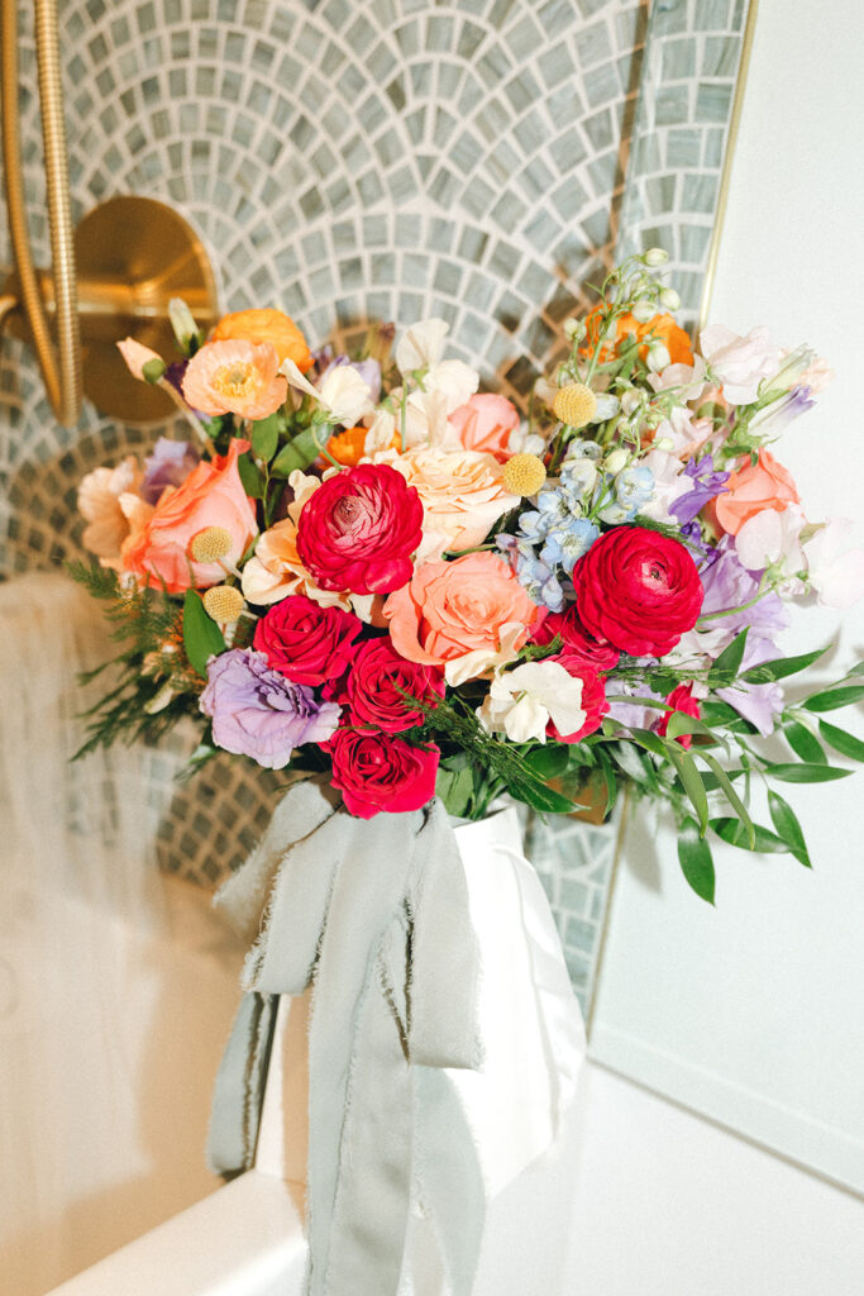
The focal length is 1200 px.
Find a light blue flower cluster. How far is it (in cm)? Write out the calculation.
Location: (572, 520)
Endpoints: (520, 584), (628, 465)
Size in pixels = sqrt((628 - 520)**2 + (584 - 465)**2) = 161 px
Physical size ~ 7.6 cm
Depth = focal length * physical size / size in pixels = 1200 * 7.6 / 161 = 56.6 cm
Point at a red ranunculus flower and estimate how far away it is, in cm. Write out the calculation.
Location: (638, 591)
Endpoints: (593, 543), (681, 637)
Size in pixels = sqrt((681 - 593)**2 + (637 - 543)**2) = 129 px
Physical size ~ 5.8 cm
Depth = focal length * physical size / size in pixels = 1200 * 5.8 / 129 = 54.0 cm
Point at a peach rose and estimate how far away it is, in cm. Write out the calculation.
Location: (461, 611)
Endpoints: (390, 624), (534, 603)
Size in pixels = sqrt((534 - 390)**2 + (624 - 603)**2) = 146 px
Physical size ~ 6.8 cm
Depth = focal length * physical size / size in pixels = 1200 * 6.8 / 146 = 55.9 cm
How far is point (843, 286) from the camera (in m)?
0.657
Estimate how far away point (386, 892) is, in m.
0.629
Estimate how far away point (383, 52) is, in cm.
80.1
